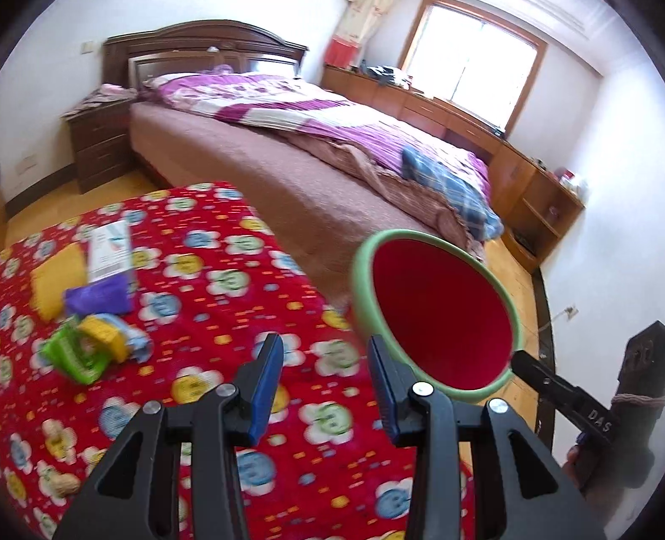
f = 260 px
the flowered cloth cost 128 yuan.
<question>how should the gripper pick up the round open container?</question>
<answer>pinch it by the rim</answer>
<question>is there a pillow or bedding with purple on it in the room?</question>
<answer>yes, the bedding has purple and white on it.</answer>
<question>Please estimate how far the bin at 441,316 lies from the spot at 359,220.</question>
<answer>About 30.7 cm, straight-line.</answer>
<question>Tell me how far into the scene the spot at 359,220 sits, measured from the camera.</question>
<answer>About 61.3 cm from the camera.</answer>
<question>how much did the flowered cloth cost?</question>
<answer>128 yuan</answer>
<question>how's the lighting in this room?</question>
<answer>it's bright, with daylight coming in through the window.</answer>
